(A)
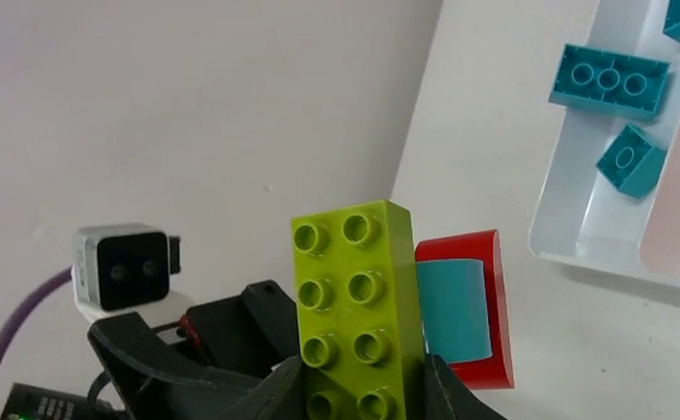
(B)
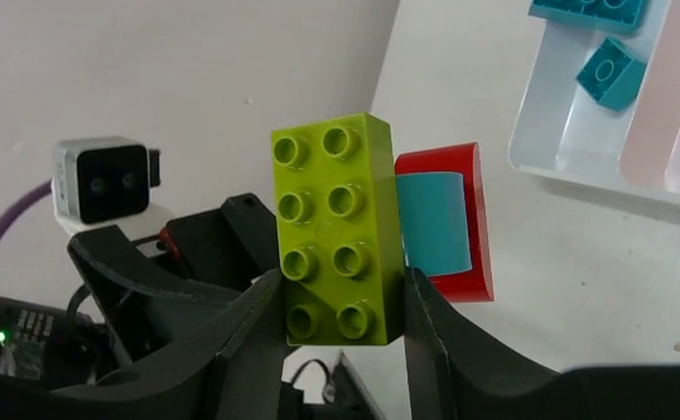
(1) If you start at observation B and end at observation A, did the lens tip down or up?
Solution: Up.
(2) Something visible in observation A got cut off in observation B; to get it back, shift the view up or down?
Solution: Up.
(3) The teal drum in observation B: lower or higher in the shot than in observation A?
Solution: Higher.
